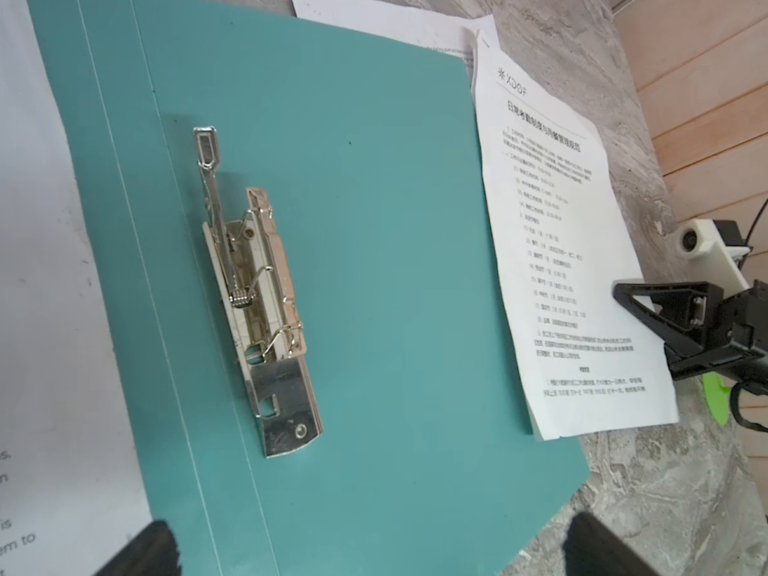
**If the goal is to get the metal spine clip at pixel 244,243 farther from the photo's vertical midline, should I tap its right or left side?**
Right.

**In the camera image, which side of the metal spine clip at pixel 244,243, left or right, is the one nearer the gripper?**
Right.

